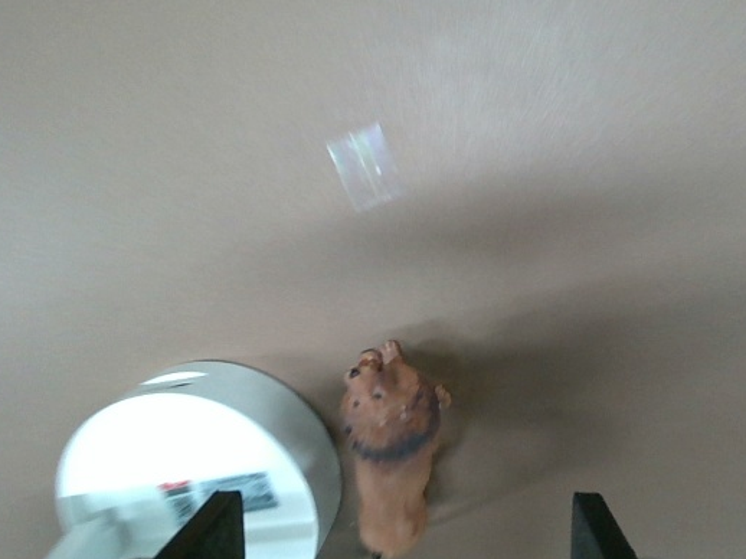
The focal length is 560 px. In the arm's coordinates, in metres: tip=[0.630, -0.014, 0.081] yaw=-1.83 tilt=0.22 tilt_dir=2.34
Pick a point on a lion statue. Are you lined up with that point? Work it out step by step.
Lion statue: pixel (393, 463)
Going straight down, the gripper lands at: (424, 453)
Error right in the image ≈ -0.010 m
Error up in the image ≈ -0.002 m
Image right, in the arm's axes = (cos(yaw), sin(yaw)) = (cos(-1.83), sin(-1.83)) = (-0.256, -0.967)
Image up, in the arm's axes = (-sin(yaw), cos(yaw)) = (0.967, -0.256)
Move = error right · image right + error up · image up = -0.010 · (-0.256, -0.967) + (-0.002) · (0.967, -0.256) = (0.001, 0.010) m
New position = tip + move = (0.630, -0.014) + (0.001, 0.010) = (0.631, -0.004) m
Length of the move = √(0.001² + 0.010²) = 0.010 m
Lined up (within 0.02 m)? 0.010 < 0.02, so yes
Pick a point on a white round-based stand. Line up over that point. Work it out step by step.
White round-based stand: pixel (198, 483)
Going straight down, the gripper lands at: (424, 453)
Error right in the image ≈ -0.106 m
Error up in the image ≈ -0.041 m
Image right, in the arm's axes = (cos(yaw), sin(yaw)) = (cos(-1.83), sin(-1.83)) = (-0.256, -0.967)
Image up, in the arm's axes = (-sin(yaw), cos(yaw)) = (0.967, -0.256)
Move = error right · image right + error up · image up = -0.106 · (-0.256, -0.967) + (-0.041) · (0.967, -0.256) = (-0.013, 0.113) m
New position = tip + move = (0.630, -0.014) + (-0.013, 0.113) = (0.617, 0.099) m
Length of the move = √((-0.013)² + 0.113²) = 0.114 m
Lined up before moving (within 0.02 m)? 0.114 ≥ 0.02, so no
